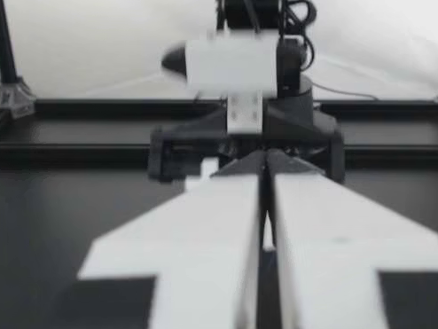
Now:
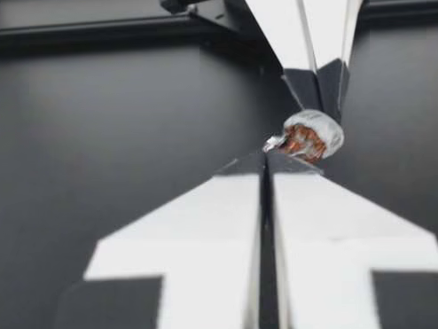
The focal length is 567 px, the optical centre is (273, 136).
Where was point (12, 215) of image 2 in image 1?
[48, 286]
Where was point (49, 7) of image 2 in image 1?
[81, 130]
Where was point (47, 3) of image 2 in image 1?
[80, 127]
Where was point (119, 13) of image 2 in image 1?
[140, 140]
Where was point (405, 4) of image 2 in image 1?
[371, 151]
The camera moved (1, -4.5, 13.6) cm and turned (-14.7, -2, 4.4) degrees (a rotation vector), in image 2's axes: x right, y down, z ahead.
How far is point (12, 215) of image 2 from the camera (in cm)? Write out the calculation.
In image 1: (48, 286)
Lens distortion: small
Corrected for the turn = (48, 286) rotated by (14.7, 2, -4.4) degrees = (84, 151)
Disparity in x = 84 - 12 = 72 px
Pixels from centre = 84 - 273 = -189 px
Depth = (focal length * move right - pixels from centre * move ahead) / disparity = (567 * 1 - (-189) * 13.6) / 72 = (567 - (-2570.4)) / 72 = 3137.4 / 72 = 43.6 cm
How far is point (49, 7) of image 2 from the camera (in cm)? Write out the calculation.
In image 1: (81, 130)
Lens distortion: small
Corrected for the turn = (81, 130) rotated by (14.7, 2, -4.4) degrees = (91, -3)
Disparity in x = 91 - 49 = 42 px
Pixels from centre = 91 - 273 = -182 px
Depth = (focal length * move right - pixels from centre * move ahead) / disparity = (567 * 1 - (-182) * 13.6) / 42 = (567 - (-2475.2)) / 42 = 3042.2 / 42 = 72.4 cm
